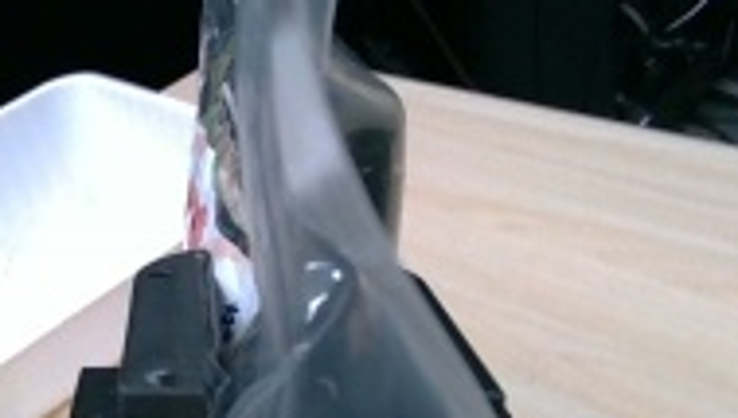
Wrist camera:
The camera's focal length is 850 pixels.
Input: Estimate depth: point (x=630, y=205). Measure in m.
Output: Approx. 0.470 m.
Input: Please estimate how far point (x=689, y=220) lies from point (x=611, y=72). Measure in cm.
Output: Approx. 103.0 cm.
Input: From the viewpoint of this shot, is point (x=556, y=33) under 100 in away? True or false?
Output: True.
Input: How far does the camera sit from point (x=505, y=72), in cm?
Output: Approx. 153.6 cm.
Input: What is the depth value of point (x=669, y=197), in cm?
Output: Approx. 47.2 cm.
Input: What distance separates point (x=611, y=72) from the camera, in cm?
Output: Approx. 143.9 cm.
